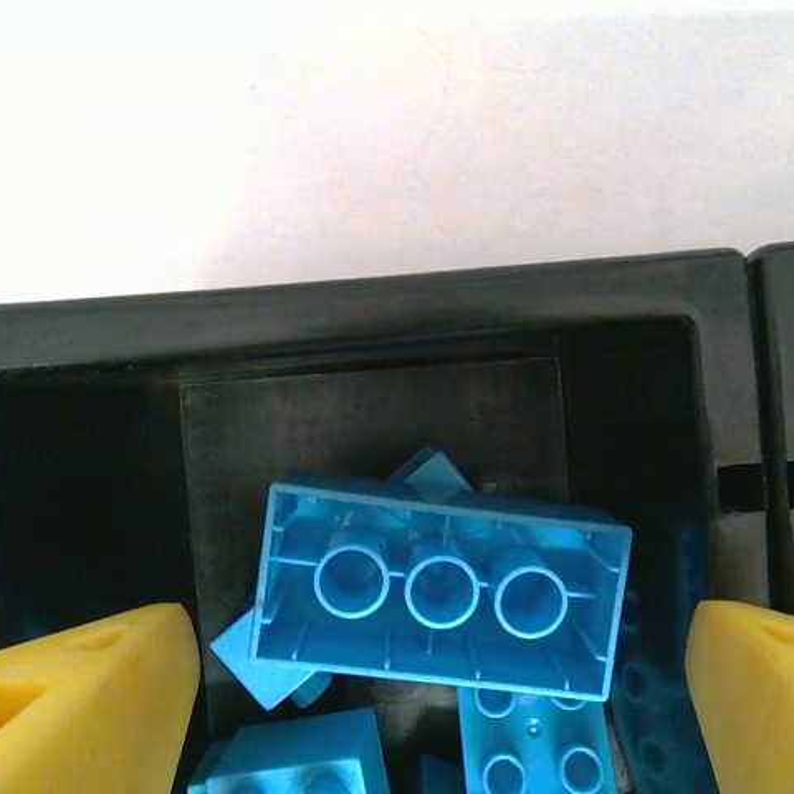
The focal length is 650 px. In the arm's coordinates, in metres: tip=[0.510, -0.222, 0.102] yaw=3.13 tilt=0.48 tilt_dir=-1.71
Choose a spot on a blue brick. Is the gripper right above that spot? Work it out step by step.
Blue brick: at (435, 583)
Where the gripper would land: (435, 604)
Offset right in the picture ~ 0.000 m
Offset up in the picture ~ 0.003 m
Picture right, in the arm's axes = (cos(yaw), sin(yaw)) = (cos(3.13), sin(3.13)) = (-1.000, 0.012)
Picture up, in the arm's axes = (-sin(yaw), cos(yaw)) = (-0.012, -1.000)
Move = offset right * picture right + offset up * picture up = 0.000 * (-1.000, 0.012) + 0.003 * (-0.012, -1.000) = (0.000, -0.003) m
New position = tip + move = (0.510, -0.222) + (0.000, -0.003) = (0.510, -0.225) m
Distance to move = sqrt(0.000**2 + (-0.003)**2) = 0.003 m
Lined up (within 0.02 m)? 0.003 < 0.02, so yes
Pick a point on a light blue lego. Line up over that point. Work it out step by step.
Light blue lego: at (526, 743)
Where the gripper would land: (435, 604)
Offset right in the picture ~ 0.019 m
Offset up in the picture ~ -0.035 m
Picture right, in the arm's axes = (cos(yaw), sin(yaw)) = (cos(3.13), sin(3.13)) = (-1.000, 0.012)
Picture up, in the arm's axes = (-sin(yaw), cos(yaw)) = (-0.012, -1.000)
Move = offset right * picture right + offset up * picture up = 0.019 * (-1.000, 0.012) + (-0.035) * (-0.012, -1.000) = (-0.019, 0.035) m
New position = tip + move = (0.510, -0.222) + (-0.019, 0.035) = (0.491, -0.187) m
Distance to move = sqrt((-0.019)**2 + 0.035**2) = 0.040 m
Already lined up (within 0.02 m)? 0.040 >= 0.02, so no
